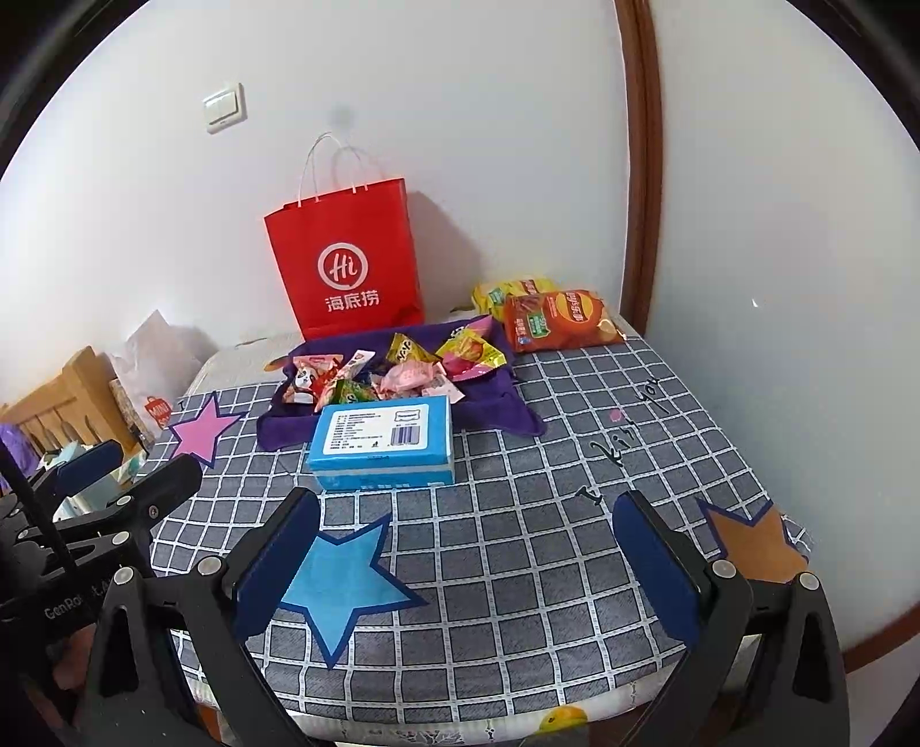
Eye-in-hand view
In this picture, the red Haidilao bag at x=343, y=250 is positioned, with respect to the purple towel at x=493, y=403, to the left.
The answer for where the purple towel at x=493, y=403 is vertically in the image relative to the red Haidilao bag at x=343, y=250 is down.
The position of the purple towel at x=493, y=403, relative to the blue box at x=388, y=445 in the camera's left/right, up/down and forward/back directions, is 0.11m right, 0.04m up and 0.07m forward.
